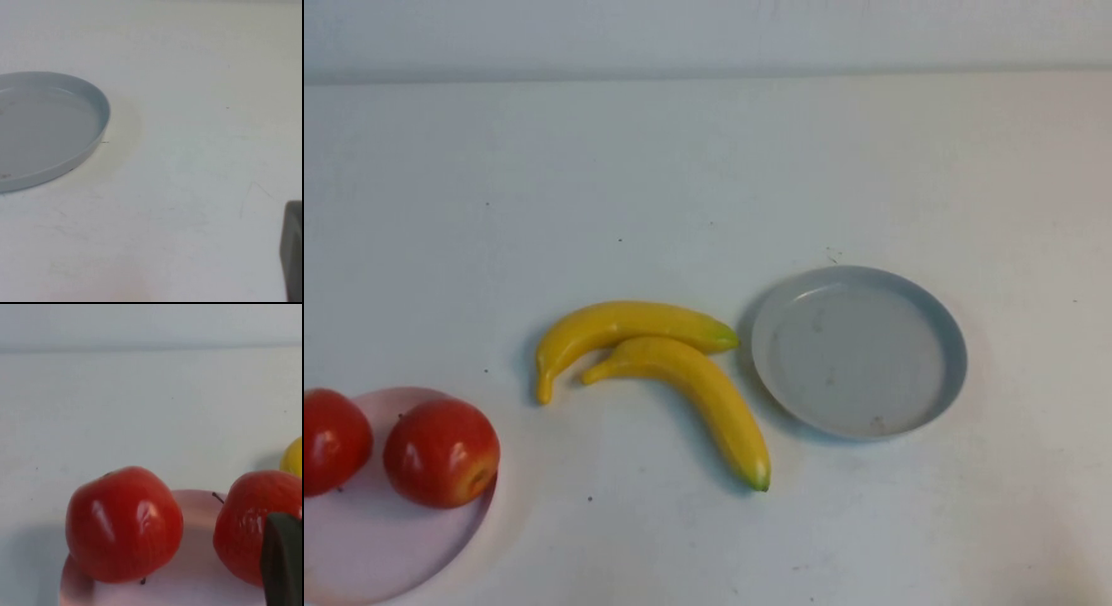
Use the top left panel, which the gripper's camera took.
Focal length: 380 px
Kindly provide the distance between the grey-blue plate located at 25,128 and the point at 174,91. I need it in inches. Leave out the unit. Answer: 6.6
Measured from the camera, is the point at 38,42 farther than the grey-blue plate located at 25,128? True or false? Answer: True
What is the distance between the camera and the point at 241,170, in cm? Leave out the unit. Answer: 33.7
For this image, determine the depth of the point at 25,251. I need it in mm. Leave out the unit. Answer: 275
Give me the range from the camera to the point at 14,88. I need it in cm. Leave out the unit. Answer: 44.1
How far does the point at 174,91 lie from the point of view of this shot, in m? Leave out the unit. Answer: 0.444
